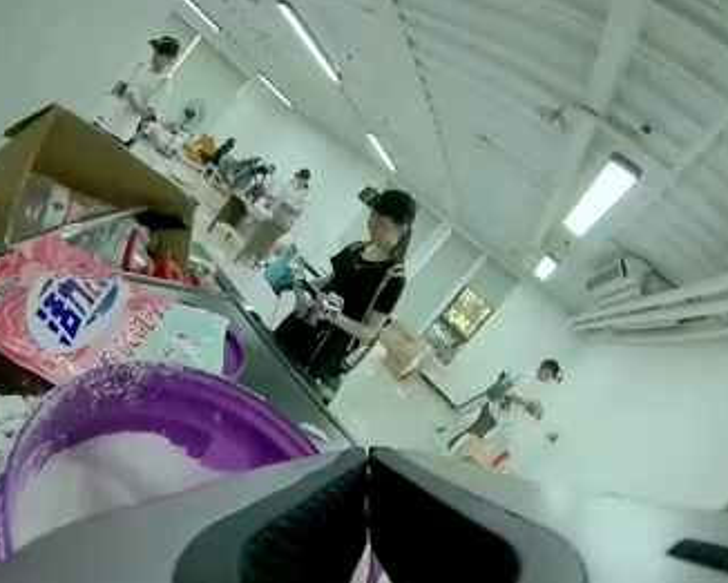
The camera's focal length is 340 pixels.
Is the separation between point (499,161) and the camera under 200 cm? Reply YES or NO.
NO

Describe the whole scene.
The view is tilted, showing a bright white room with strip lights on the ceiling and several people in dark caps standing around it. Close to the gripper there is a purple container with white powder in it, next to a pink packet with a blue and white logo and a cardboard box of items. A person in black stands on the far side of the table, and other people are at work further back.

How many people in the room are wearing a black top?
One person is wearing a black top.

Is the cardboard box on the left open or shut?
The cardboard box is open.

